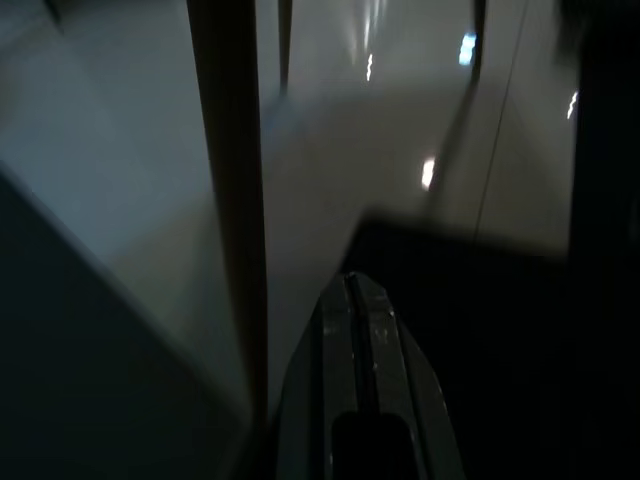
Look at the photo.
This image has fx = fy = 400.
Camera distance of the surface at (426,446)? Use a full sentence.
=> The z-distance from the camera to the surface at (426,446) is 65 mm.
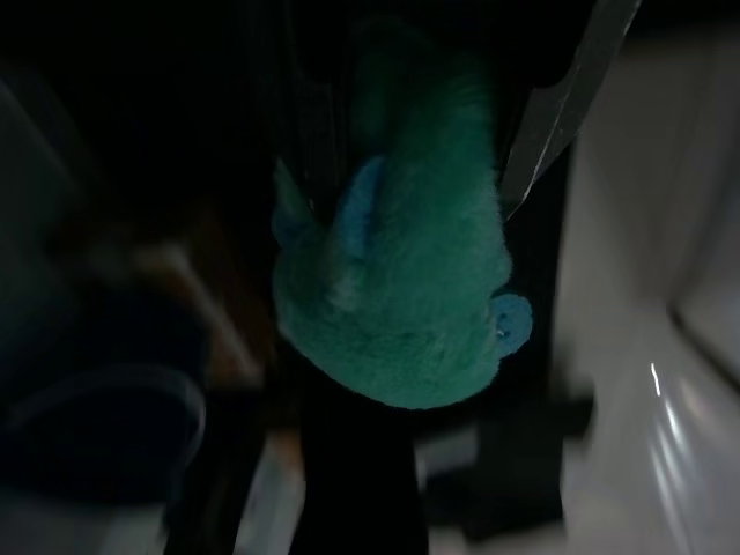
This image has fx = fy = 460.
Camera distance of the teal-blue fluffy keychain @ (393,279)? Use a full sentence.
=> The z-distance from the camera to the teal-blue fluffy keychain @ (393,279) is 77 mm.
